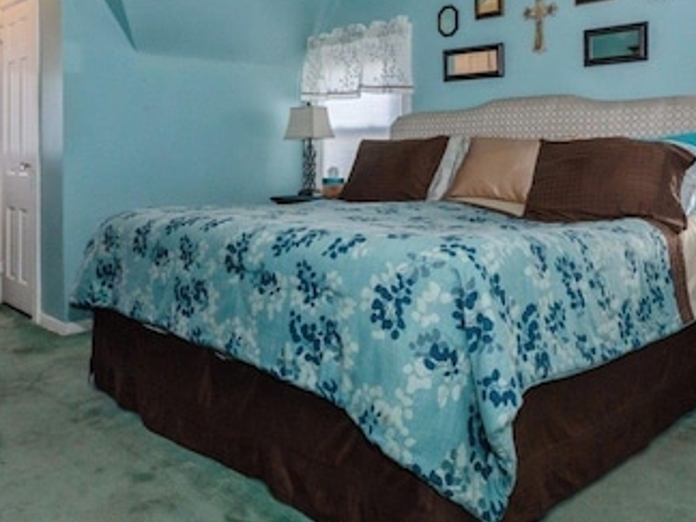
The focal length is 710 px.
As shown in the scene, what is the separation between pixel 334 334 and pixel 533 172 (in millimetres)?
1645

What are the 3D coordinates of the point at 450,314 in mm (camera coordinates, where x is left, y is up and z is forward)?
(-239, -123, 1696)

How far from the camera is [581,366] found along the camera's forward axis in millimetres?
2051

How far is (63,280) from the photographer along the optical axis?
4114mm

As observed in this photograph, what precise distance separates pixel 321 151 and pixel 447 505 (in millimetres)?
3742

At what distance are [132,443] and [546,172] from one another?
194 centimetres

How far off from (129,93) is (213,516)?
9.65 feet

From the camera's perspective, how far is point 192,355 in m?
2.52

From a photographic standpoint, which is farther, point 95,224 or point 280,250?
point 95,224

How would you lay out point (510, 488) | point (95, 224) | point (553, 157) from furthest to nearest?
point (95, 224) → point (553, 157) → point (510, 488)

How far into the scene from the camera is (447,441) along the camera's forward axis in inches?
66.2

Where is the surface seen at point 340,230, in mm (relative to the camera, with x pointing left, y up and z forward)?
(23, 90, 2058)

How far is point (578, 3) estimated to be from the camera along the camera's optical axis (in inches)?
143

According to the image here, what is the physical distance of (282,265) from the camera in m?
2.05

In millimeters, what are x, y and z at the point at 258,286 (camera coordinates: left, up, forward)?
(266, -73, 2128)

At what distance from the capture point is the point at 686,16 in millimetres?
3280

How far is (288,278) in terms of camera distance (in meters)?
2.02

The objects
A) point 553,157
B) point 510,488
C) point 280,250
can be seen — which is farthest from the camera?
point 553,157

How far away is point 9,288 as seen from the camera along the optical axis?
4.78 m

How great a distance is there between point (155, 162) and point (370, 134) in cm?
145

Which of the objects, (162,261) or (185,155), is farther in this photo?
(185,155)

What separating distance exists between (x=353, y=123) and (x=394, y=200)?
149 cm

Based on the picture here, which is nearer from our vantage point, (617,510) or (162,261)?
(617,510)
